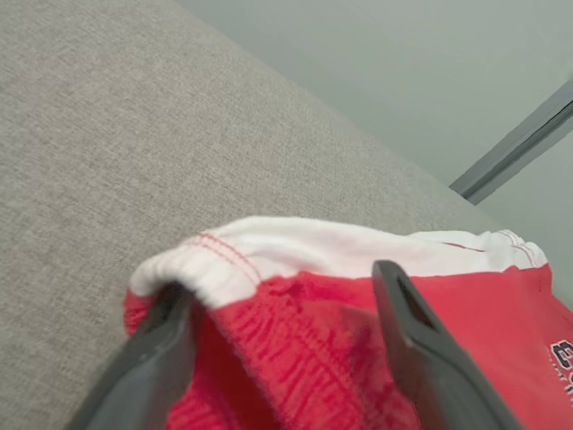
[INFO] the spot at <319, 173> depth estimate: 25.0 cm
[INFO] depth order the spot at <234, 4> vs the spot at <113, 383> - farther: The spot at <234, 4>
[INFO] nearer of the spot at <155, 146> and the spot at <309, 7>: The spot at <155, 146>
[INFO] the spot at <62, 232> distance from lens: 14.0 cm
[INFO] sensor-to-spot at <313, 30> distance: 56.6 cm
